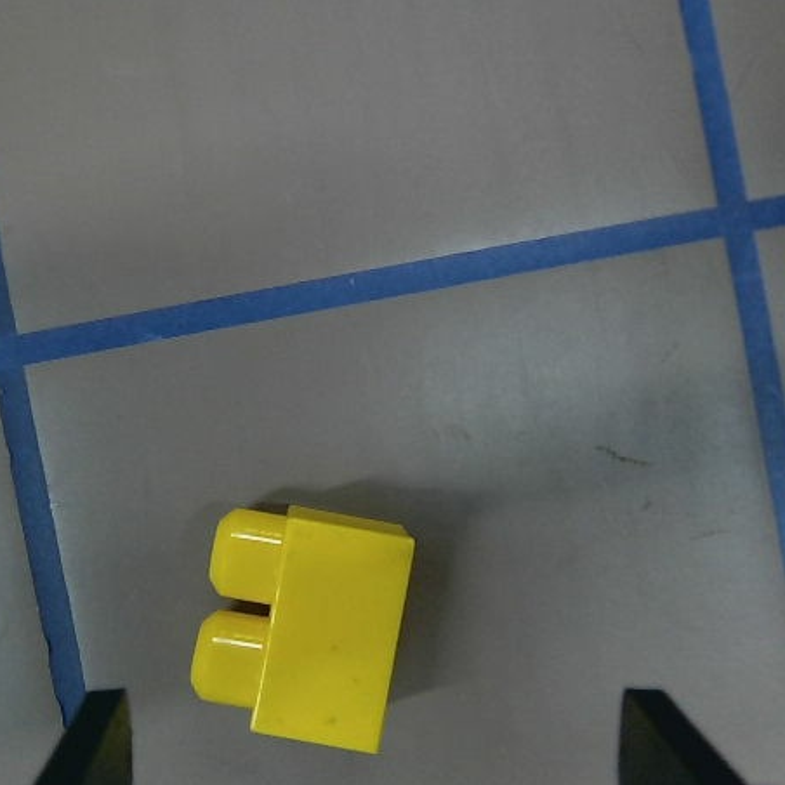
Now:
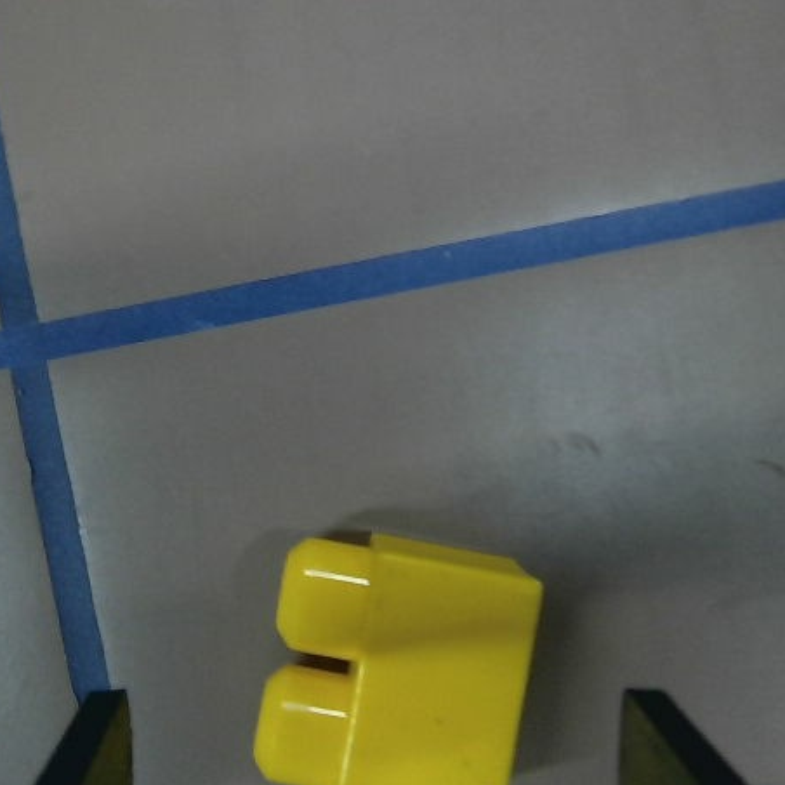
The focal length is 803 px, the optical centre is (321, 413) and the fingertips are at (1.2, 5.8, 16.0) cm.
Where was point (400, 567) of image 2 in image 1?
[305, 529]
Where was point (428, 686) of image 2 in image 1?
[327, 619]
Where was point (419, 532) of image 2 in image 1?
[326, 503]
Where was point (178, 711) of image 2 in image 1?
[130, 648]
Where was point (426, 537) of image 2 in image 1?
[333, 508]
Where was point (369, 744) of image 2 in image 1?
[279, 668]
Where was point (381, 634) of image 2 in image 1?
[290, 582]
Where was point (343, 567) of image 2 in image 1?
[262, 530]
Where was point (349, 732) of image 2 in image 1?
[265, 659]
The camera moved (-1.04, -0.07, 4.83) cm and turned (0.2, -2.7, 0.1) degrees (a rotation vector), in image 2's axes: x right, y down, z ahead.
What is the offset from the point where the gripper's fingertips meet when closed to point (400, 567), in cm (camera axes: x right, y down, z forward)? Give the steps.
In image 1: (305, 529)
Lens distortion: small
Without the rotation = (305, 529) rotated by (-0.2, 2.7, -0.1) degrees = (343, 532)
Disparity in x = 343 - 400 = -57 px
Pixels from centre = 343 - 321 = 22 px
Depth = (focal length * move right - pixels from centre * move ahead) / disparity = (803 * (-1.04) - 22 * 4.83) / (-57) = (-835.12 - 106.26) / (-57) = -941.38 / (-57) = 16.5 cm
Right of the camera = (x - centre x) * depth / focal length = (400 - 321) * 16.5 / 803 = 1.6 cm
Down from the camera = (y - centre y) * depth / focal length = (567 - 413) * 16.5 / 803 = 3.2 cm
From the fingertips = (right, down, depth) - fingertips = (1.6, 3.2, 16.5) - (1.2, 5.8, 16.0) = (0.4, -2.6, 0.5) cm
Between the fingers? no
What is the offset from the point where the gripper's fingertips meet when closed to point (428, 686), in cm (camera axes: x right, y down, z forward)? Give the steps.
In image 1: (327, 619)
Lens distortion: small
Without the rotation = (327, 619) rotated by (-0.2, 2.7, -0.1) degrees = (365, 622)
Disparity in y = 622 - 686 = -64 px
Pixels from centre = 622 - 413 = 209 px
Depth = (focal length * move down - pixels from centre * move ahead) / disparity = (803 * (-0.07) - 209 * 4.83) / (-64) = (-56.21 - 1009.47) / (-64) = -1065.68 / (-64) = 16.7 cm
Right of the camera = (x - centre x) * depth / focal length = (428 - 321) * 16.7 / 803 = 2.2 cm
Down from the camera = (y - centre y) * depth / focal length = (686 - 413) * 16.7 / 803 = 5.7 cm
From the fingertips = (right, down, depth) - fingertips = (2.2, 5.7, 16.7) - (1.2, 5.8, 16.0) = (1.0, -0.1, 0.7) cm
Between the fingers? maybe
